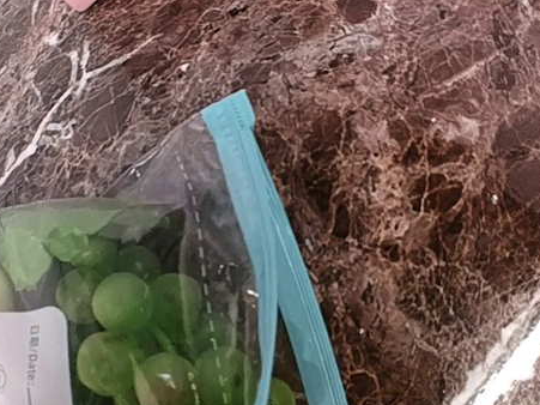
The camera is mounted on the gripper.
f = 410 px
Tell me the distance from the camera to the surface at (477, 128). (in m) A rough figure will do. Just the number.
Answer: 0.14
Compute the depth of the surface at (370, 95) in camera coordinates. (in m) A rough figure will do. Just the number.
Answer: 0.15
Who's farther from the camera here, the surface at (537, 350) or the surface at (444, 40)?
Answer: surface at (444, 40)
